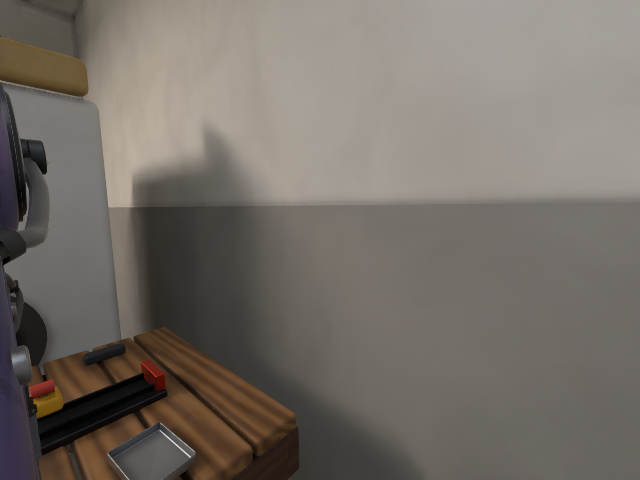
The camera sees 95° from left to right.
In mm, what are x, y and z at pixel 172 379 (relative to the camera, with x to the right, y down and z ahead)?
(-375, 355, 744)

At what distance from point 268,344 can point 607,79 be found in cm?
108.2

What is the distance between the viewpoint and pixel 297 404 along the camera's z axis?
0.991 metres

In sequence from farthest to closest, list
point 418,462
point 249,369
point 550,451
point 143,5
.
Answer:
point 143,5 → point 249,369 → point 418,462 → point 550,451

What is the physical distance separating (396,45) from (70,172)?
43.08 inches

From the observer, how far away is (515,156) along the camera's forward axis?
534mm

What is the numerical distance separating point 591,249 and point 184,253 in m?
1.487

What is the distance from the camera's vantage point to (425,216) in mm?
639

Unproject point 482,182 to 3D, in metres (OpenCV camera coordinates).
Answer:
(0.319, -0.113, 0.573)

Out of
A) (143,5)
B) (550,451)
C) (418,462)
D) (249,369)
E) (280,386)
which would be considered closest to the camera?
(550,451)

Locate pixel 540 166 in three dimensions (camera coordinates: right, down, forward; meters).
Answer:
(0.386, -0.129, 0.512)

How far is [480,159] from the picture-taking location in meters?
0.572

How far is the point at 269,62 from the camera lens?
0.939 m

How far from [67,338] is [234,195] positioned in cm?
76.2

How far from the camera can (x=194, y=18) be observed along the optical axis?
120.9 cm

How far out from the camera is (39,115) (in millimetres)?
928

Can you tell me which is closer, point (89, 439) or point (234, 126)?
point (89, 439)

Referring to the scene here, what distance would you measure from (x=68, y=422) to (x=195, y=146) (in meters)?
1.074

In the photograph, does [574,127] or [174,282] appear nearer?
[574,127]

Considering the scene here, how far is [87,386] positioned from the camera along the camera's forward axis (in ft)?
2.360

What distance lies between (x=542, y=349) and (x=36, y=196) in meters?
0.687

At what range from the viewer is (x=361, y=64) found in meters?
0.722
